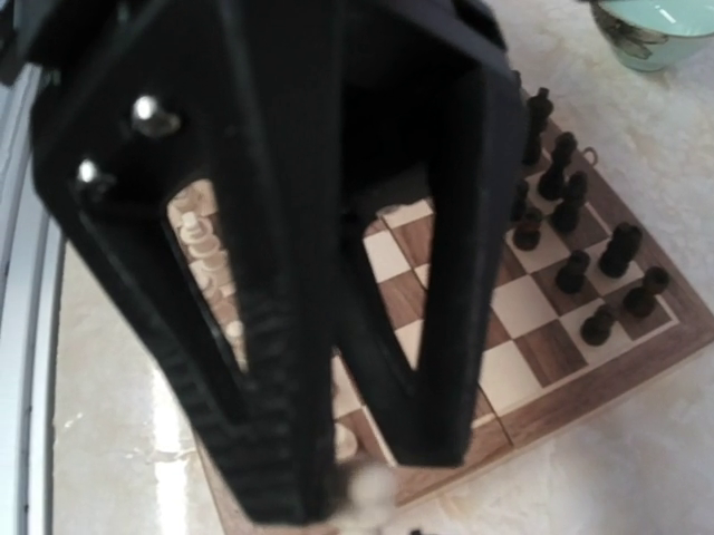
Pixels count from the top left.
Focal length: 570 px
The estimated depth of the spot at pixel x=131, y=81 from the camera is 7cm.
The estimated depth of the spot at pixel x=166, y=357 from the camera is 9cm.
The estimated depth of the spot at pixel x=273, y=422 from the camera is 8cm.
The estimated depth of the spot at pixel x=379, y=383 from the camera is 12cm.
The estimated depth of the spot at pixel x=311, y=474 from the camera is 8cm.
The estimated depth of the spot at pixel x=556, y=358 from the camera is 29cm.
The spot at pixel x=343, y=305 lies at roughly 13cm from the camera.
